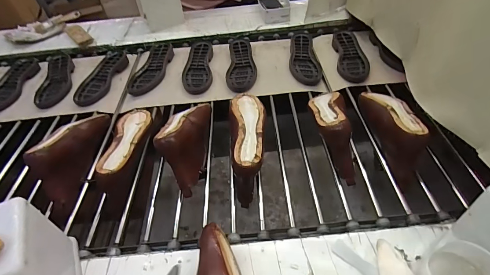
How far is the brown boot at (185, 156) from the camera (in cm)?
70.5
